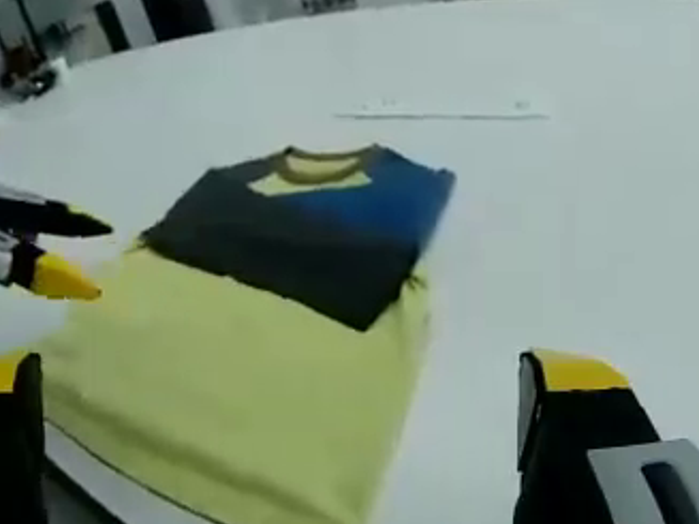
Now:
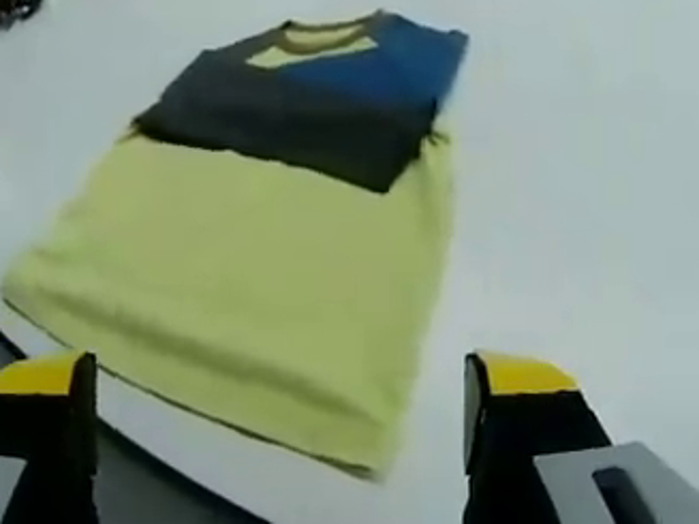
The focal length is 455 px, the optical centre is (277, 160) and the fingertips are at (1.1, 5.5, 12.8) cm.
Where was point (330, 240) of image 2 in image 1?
[312, 371]
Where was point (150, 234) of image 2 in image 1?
[153, 348]
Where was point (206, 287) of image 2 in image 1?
[200, 403]
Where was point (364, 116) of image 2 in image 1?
[352, 254]
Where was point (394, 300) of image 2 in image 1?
[364, 427]
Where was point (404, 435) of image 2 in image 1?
out of view
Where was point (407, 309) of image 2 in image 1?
[375, 435]
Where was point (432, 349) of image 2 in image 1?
[393, 470]
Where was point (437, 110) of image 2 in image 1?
[418, 254]
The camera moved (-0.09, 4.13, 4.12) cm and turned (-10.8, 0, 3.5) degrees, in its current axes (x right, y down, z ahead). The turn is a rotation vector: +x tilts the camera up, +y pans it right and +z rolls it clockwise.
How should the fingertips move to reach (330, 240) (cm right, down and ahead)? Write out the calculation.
Same point in image 1: (312, 371)
Lens distortion: too large to triangulate
Estimated depth ~ 29.6 cm
Right of the camera = (x - centre x) * depth / focal length = (330 - 277) * 29.6 / 455 = 3.4 cm
Down from the camera = (y - centre y) * depth / focal length = (240 - 160) * 29.6 / 455 = 5.2 cm
Offset = (right, down, depth) - fingertips = (3.4, 5.2, 29.6) - (1.1, 5.5, 12.8) = (2.3, -0.3, 16.8) cm
Between the fingers? no
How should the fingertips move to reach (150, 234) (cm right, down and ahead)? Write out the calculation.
Same point in image 1: (153, 348)
Lens distortion: too large to triangulate
Estimated depth ~ 35.7 cm
Right of the camera ~ -10.4 cm
Down from the camera ~ 6.0 cm
Offset = (right, down, depth) - fingertips = (-10.4, 6.0, 35.7) - (1.1, 5.5, 12.8) = (-11.5, 0.5, 22.9) cm
Between the fingers? no
